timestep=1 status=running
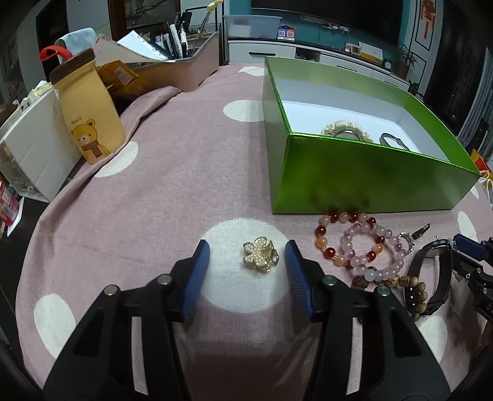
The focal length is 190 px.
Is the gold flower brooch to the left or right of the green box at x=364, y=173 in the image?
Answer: left
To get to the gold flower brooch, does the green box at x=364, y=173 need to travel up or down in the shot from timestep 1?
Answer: down
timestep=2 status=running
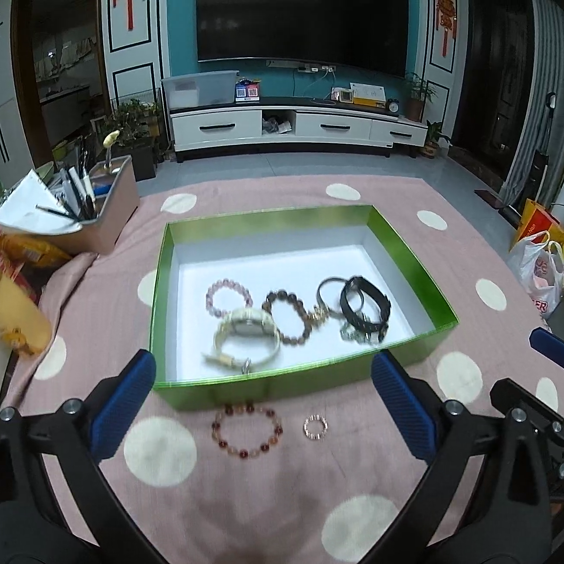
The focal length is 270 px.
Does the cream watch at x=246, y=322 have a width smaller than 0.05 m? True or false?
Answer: false
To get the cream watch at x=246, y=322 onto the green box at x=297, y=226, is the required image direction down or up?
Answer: up
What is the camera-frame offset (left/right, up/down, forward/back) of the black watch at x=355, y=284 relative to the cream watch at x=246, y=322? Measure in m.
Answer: right 0.125; up 0.033; forward 0.051
